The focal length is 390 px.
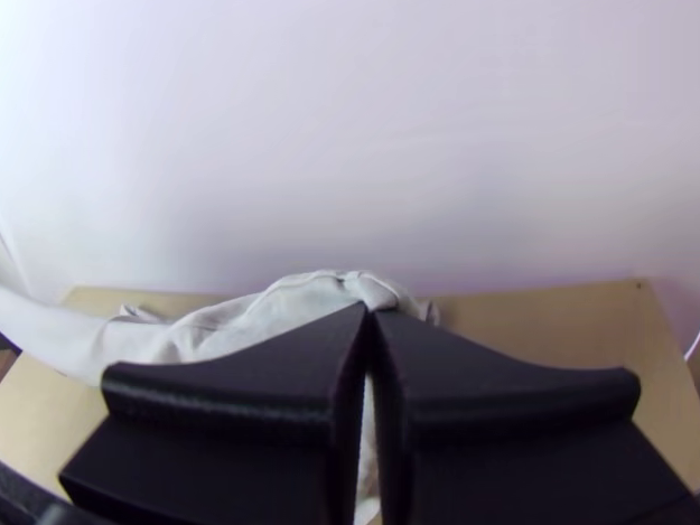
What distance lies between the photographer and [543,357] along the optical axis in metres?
0.42

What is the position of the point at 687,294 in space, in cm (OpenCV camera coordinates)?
(61.3, 8.7, 50.5)

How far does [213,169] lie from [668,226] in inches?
27.22

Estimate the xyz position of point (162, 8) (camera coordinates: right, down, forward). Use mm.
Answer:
(-252, -319, 376)

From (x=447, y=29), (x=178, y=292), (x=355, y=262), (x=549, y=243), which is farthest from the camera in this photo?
(x=178, y=292)

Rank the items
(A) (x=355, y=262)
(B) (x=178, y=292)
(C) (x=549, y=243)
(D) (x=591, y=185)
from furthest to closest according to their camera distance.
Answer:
1. (B) (x=178, y=292)
2. (A) (x=355, y=262)
3. (C) (x=549, y=243)
4. (D) (x=591, y=185)

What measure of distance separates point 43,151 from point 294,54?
58.3cm

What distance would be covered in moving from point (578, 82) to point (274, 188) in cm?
41.9

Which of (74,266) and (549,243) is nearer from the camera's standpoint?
(549,243)

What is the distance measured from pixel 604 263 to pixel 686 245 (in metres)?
0.17

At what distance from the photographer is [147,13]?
0.38m

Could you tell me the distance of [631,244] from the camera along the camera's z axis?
0.47m

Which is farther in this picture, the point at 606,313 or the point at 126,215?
the point at 126,215

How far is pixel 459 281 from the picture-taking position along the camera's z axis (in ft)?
1.84

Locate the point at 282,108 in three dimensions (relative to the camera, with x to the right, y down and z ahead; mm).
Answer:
(-85, -189, 443)

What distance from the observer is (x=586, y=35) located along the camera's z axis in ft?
1.03

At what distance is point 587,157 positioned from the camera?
0.41m

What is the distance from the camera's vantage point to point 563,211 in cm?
46.0

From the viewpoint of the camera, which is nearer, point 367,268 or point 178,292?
point 367,268

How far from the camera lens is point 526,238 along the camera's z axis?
0.50 metres

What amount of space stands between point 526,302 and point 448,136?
0.826ft

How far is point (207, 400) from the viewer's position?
0.04m

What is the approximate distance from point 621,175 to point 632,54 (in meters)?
0.16
